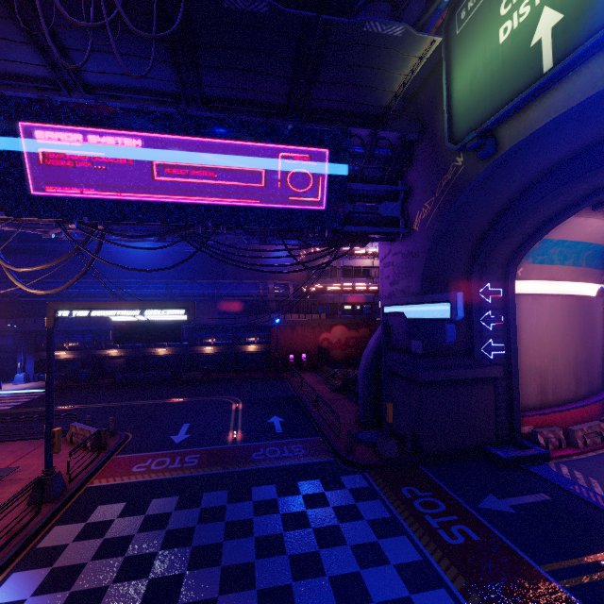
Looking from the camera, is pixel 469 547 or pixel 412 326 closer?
pixel 469 547

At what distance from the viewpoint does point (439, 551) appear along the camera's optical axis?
28.3ft

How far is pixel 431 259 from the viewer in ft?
47.4

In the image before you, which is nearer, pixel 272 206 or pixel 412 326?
pixel 412 326

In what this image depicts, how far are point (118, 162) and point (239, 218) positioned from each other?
17.0ft

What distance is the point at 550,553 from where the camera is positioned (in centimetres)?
850

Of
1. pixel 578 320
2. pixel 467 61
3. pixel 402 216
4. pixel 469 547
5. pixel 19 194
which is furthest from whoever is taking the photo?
pixel 578 320

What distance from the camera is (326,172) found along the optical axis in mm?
13867

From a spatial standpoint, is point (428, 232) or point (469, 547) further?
point (428, 232)

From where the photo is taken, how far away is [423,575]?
25.8 feet

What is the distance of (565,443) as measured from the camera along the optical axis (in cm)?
1464

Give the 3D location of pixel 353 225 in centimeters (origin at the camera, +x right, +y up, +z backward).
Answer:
(265, 396, -1554)

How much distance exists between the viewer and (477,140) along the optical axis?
10.2m

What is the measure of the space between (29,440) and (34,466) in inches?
162

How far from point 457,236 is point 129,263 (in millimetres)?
44975

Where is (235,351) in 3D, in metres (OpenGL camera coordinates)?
(-7.84, -5.84, -35.59)

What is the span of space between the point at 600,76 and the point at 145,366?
3874cm

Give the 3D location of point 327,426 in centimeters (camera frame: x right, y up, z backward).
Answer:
(148, -735, -1789)

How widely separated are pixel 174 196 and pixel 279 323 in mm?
24560

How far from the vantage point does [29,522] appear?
979cm

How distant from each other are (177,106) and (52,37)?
399 centimetres

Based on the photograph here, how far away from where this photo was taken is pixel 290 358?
3628 centimetres

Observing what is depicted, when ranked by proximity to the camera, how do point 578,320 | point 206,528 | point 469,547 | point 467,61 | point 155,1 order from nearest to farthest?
point 155,1 → point 469,547 → point 206,528 → point 467,61 → point 578,320
